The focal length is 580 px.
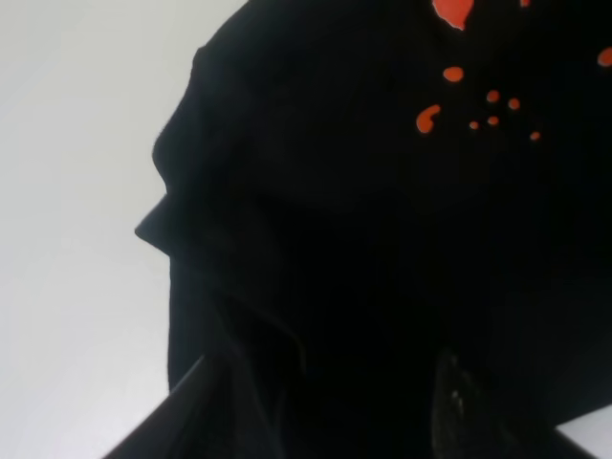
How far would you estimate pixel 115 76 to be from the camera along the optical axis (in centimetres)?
25.2

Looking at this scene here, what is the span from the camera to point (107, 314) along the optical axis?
0.267 metres

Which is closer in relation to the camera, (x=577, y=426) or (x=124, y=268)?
(x=577, y=426)

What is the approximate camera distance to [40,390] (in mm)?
291

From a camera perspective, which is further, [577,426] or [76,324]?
[76,324]

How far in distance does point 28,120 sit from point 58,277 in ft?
0.251

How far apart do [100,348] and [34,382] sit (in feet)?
0.164

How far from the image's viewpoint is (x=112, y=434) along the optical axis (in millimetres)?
268

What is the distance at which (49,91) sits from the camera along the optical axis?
0.890ft

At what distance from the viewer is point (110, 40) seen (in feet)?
0.826

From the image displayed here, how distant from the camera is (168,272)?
0.250 meters

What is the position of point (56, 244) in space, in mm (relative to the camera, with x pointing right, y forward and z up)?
(-117, 277, -9)

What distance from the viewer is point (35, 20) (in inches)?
10.77

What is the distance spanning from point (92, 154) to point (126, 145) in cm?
2.0

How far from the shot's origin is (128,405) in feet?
0.867

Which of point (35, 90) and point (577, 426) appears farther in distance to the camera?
point (35, 90)

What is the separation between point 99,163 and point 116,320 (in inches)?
2.81

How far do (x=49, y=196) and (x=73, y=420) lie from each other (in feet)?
0.352

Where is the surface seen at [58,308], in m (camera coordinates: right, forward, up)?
(-0.117, 0.280, -0.039)

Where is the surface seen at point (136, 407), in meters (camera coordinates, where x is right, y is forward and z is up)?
(-0.075, 0.263, -0.081)
